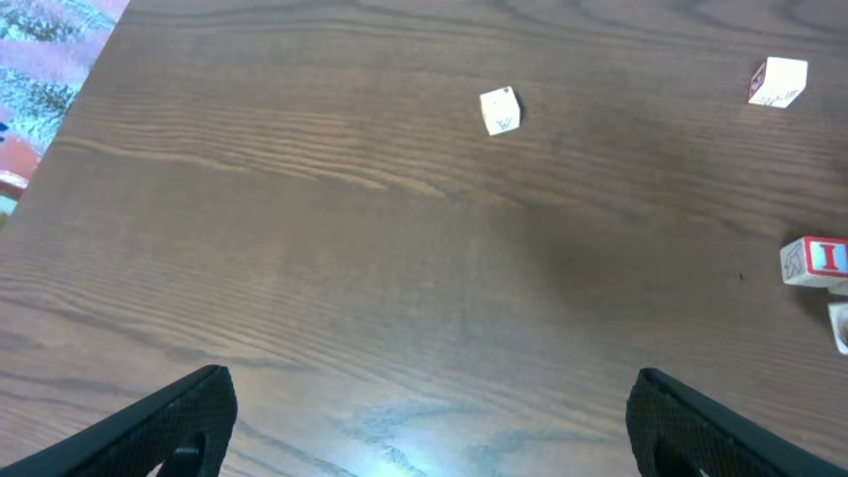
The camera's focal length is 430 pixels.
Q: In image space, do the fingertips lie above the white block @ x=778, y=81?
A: no
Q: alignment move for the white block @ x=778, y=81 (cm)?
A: right: 30.2 cm, up: 3.2 cm
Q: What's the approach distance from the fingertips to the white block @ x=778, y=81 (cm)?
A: ~32.0 cm
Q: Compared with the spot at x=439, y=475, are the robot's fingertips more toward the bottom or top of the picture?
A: top
